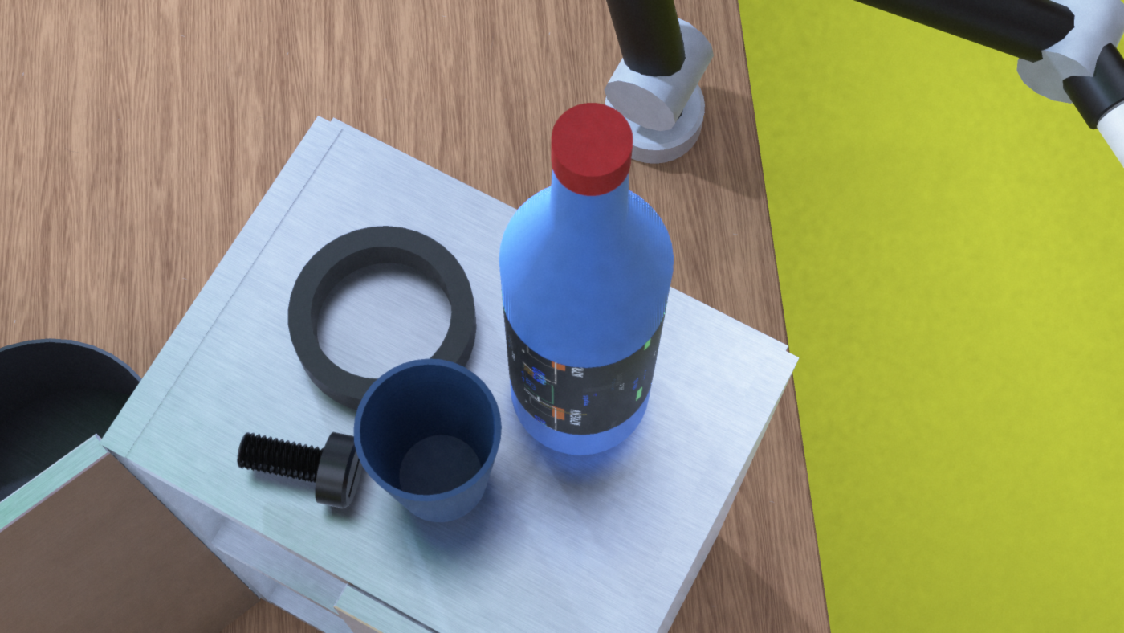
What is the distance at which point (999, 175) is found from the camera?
7.702 ft

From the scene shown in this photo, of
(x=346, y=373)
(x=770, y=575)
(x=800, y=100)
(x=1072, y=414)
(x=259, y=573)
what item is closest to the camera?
(x=346, y=373)

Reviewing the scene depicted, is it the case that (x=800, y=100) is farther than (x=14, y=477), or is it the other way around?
(x=800, y=100)

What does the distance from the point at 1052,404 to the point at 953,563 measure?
28.0 centimetres

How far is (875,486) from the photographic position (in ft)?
7.16

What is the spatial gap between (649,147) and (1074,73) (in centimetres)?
36.0

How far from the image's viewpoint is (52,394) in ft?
4.35

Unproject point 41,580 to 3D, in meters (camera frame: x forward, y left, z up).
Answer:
(0.915, 0.306, -0.155)

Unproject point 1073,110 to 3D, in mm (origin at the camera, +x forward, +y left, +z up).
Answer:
(2386, -783, 315)

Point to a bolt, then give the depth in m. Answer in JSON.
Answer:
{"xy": [307, 464], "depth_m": 0.809}

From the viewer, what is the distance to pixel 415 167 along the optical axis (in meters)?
0.90

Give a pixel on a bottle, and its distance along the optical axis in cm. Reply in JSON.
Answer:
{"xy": [584, 290], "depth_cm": 64.1}

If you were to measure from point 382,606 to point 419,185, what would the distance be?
24.1 centimetres

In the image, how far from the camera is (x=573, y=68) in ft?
4.72

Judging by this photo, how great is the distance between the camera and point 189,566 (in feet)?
3.54

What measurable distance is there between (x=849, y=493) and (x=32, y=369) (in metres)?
1.25

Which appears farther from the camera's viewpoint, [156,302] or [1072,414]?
[1072,414]

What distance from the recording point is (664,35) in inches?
49.48

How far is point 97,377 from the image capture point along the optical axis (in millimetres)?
1300
